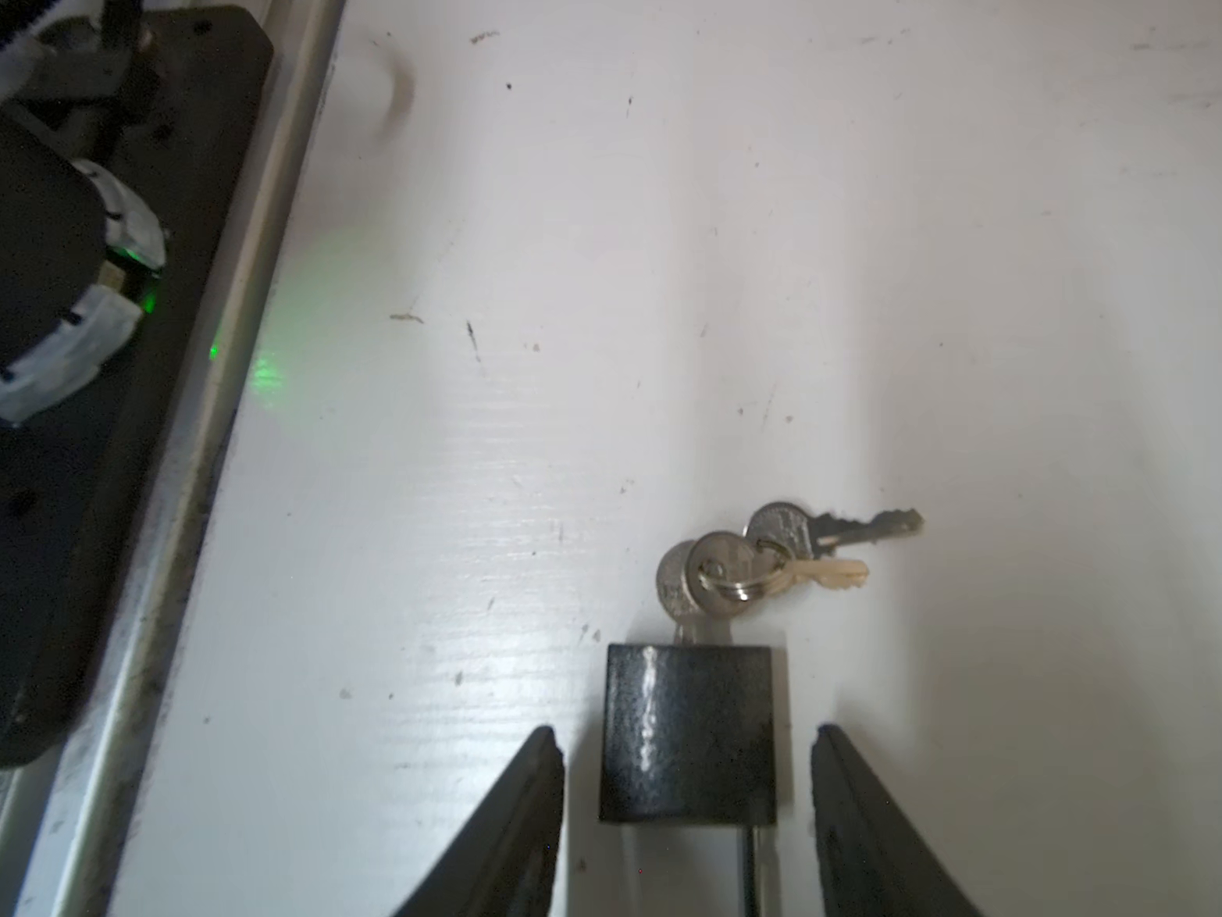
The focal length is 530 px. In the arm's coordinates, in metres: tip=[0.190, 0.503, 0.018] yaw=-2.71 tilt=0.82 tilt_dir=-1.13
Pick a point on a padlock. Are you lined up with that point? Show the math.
Padlock: at (689, 713)
Spot straight below the gripper: (681, 755)
Gap right in the picture ≈ 0.002 m
Gap up in the picture ≈ 0.006 m
Picture right, in the arm's axes = (cos(yaw), sin(yaw)) = (cos(-2.71), sin(-2.71)) = (-0.908, -0.418)
Picture up, in the arm's axes = (-sin(yaw), cos(yaw)) = (0.418, -0.908)
Move = gap right * picture right + gap up * picture up = 0.002 * (-0.908, -0.418) + 0.006 * (0.418, -0.908) = (0.001, -0.006) m
Target = tip + move = (0.190, 0.503) + (0.001, -0.006) = (0.191, 0.497) m
Distance to move = sqrt(0.001^2 + (-0.006)^2) = 0.006 m
Lined up (within 0.02 m)? 0.006 < 0.02, so yes
